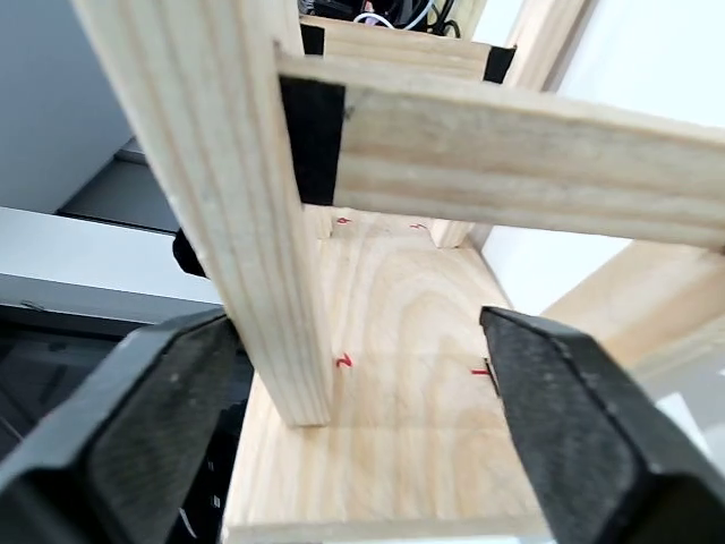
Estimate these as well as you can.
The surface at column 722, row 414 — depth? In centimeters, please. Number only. 10.5
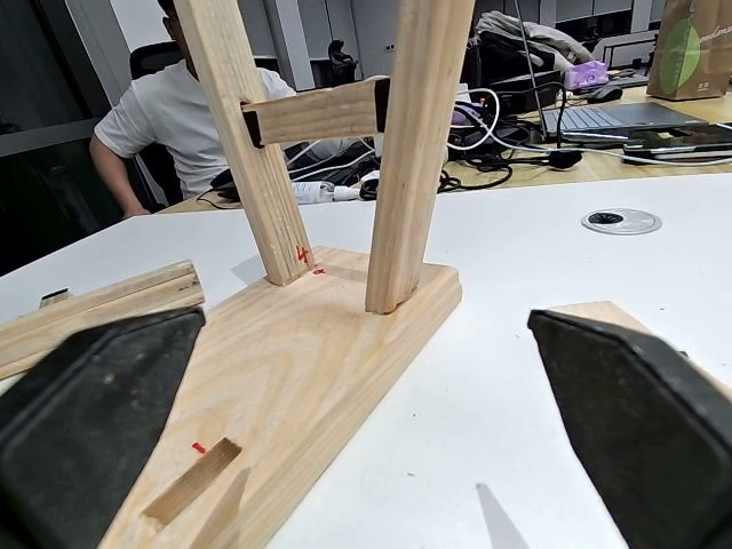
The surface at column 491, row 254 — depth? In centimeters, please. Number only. 30.2
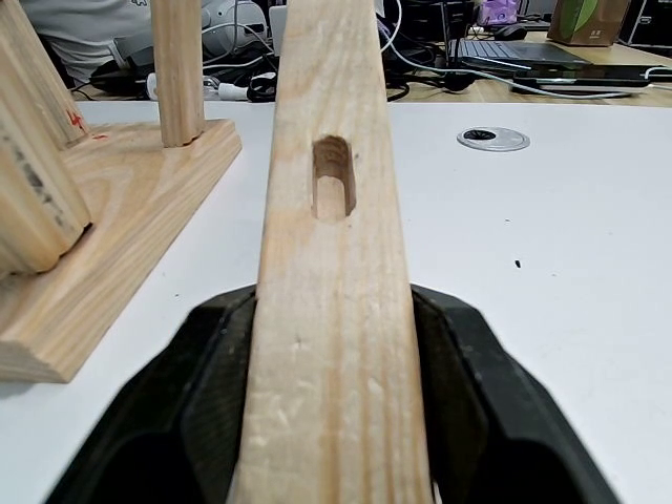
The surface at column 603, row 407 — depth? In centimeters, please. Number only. 10.0
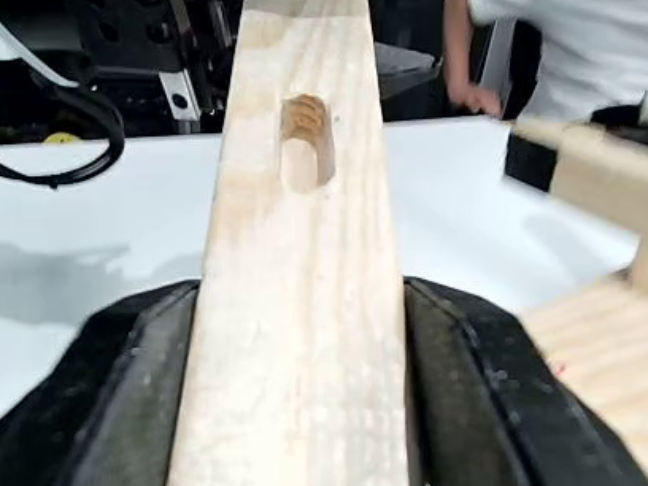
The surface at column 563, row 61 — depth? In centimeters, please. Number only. 120.9
